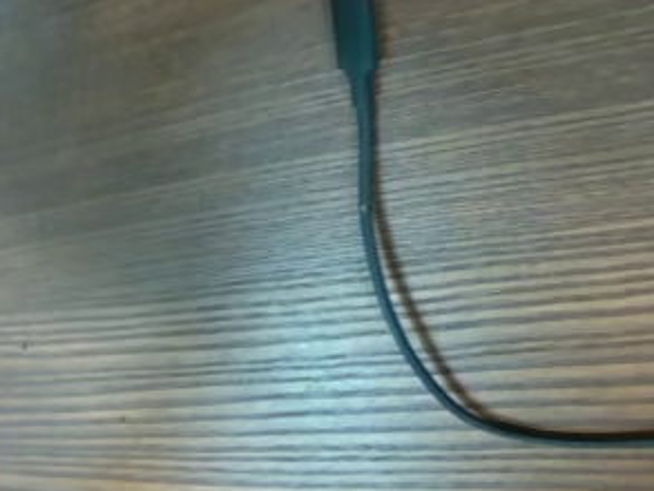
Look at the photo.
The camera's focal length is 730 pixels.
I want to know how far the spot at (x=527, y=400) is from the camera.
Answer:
25.1 cm.
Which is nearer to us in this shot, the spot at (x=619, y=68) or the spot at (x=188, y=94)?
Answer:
The spot at (x=619, y=68).
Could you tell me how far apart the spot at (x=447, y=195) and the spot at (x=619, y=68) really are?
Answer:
6.1 cm.
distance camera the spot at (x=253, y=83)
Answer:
22.2 cm.
